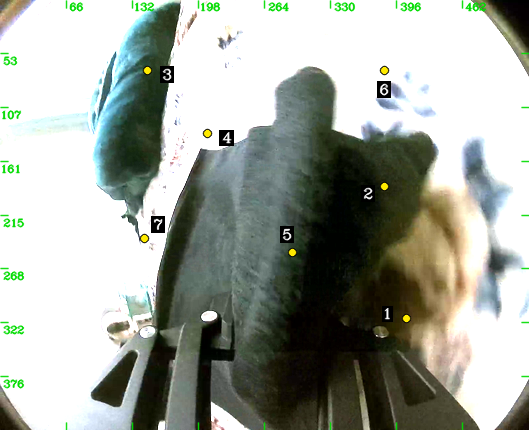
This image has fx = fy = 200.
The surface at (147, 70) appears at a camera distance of 395 mm.
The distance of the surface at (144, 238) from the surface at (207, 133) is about 682 mm.
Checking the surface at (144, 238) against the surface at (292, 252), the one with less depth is the surface at (292, 252).
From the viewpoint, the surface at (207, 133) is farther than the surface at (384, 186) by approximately 189 mm.
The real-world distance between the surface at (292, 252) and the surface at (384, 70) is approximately 128 mm.
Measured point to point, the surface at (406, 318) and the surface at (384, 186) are 88 mm apart.
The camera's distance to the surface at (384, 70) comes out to 83 mm.
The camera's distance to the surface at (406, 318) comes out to 96 mm.
